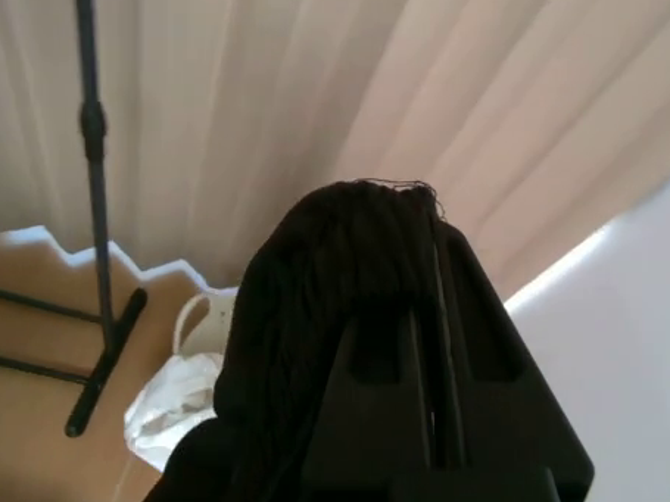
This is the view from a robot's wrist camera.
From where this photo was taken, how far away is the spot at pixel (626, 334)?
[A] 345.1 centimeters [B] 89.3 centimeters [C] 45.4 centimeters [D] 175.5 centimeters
[B]
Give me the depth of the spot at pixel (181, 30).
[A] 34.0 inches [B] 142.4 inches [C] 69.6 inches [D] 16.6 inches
[A]
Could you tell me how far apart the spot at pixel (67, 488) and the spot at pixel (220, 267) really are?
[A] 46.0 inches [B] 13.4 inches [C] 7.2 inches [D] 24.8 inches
[D]
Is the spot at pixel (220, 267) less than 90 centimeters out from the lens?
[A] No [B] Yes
[A]
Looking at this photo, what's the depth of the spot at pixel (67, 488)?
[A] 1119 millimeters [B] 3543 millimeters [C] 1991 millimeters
[A]
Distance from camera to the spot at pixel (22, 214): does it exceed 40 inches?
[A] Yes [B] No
[A]
